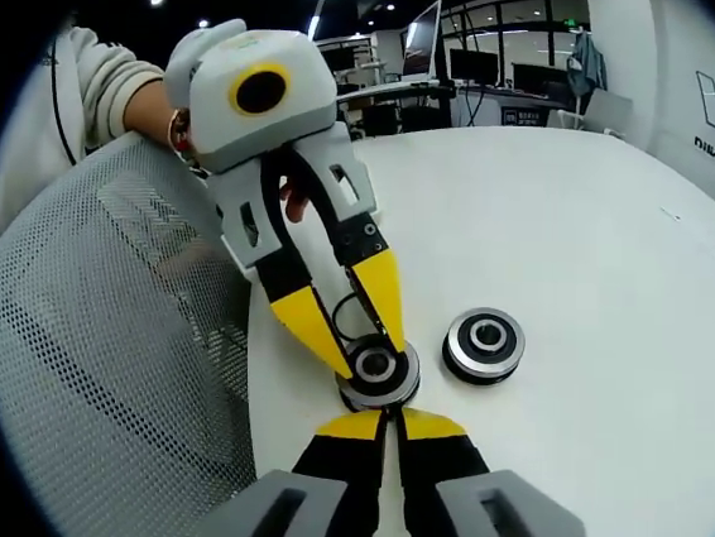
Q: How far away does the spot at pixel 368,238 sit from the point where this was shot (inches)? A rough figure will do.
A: 5 inches.
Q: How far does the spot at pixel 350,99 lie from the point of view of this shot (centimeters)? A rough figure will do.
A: Maybe 58 centimeters.
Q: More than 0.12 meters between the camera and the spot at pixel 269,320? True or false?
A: True.
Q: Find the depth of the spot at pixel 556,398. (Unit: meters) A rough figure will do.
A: Maybe 0.10 meters.
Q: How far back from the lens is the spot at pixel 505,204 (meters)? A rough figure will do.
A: Approximately 0.25 meters.
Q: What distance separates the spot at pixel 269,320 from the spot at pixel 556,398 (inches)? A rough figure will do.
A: Close to 8 inches.
